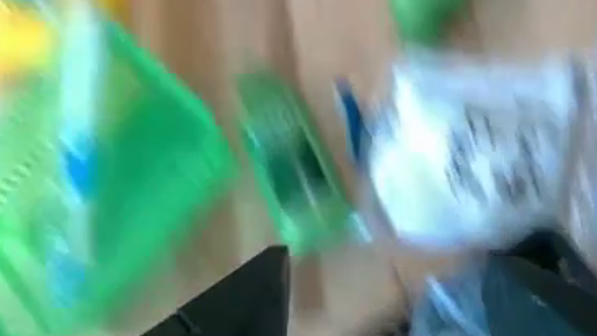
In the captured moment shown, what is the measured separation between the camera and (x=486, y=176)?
0.732 ft

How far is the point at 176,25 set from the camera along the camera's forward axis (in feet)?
1.082

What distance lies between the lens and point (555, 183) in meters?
0.217

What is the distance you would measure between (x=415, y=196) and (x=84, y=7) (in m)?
0.184

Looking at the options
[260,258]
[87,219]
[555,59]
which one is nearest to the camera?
[260,258]

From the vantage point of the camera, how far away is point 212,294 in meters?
0.081

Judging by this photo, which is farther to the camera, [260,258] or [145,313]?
[145,313]

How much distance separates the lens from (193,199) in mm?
270

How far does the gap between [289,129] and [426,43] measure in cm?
8.0

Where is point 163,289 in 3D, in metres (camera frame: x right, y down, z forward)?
(-0.072, 0.065, 0.287)

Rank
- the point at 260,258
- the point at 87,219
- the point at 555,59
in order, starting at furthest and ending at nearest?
the point at 87,219
the point at 555,59
the point at 260,258

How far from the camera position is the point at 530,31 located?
25.3 centimetres

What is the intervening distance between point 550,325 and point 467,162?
161 millimetres

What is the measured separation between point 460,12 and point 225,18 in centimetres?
13.7

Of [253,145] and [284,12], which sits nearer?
[253,145]

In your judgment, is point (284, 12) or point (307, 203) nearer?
point (307, 203)

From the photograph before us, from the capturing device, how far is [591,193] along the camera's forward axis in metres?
0.216

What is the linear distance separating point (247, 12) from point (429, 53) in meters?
0.112

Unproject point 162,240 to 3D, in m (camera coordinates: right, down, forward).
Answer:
(-0.069, 0.037, 0.274)

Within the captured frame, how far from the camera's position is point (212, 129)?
26.4cm

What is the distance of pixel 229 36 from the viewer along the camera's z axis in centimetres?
31.5

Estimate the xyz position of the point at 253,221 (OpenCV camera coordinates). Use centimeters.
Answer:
(-2.3, 2.8, 27.9)

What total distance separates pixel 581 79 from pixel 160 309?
24.1cm
